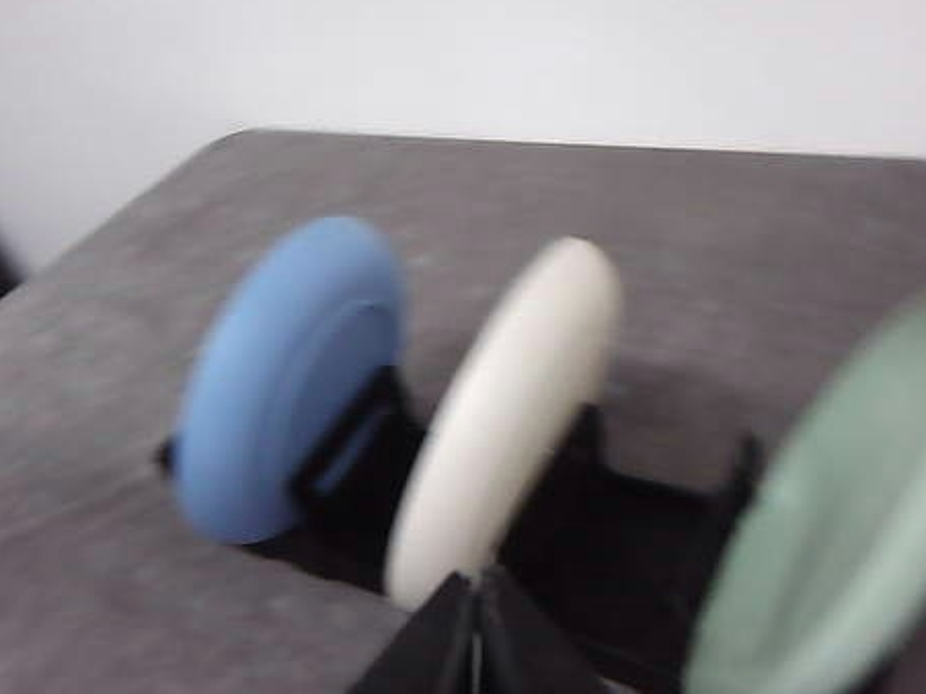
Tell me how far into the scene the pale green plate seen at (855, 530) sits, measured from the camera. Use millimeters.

Depth: 418mm.

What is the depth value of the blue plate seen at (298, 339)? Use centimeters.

Close to 46.2cm.

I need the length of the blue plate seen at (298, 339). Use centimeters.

It measures roughly 18.4cm.

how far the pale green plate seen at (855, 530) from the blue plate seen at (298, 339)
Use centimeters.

The distance is about 27.6cm.

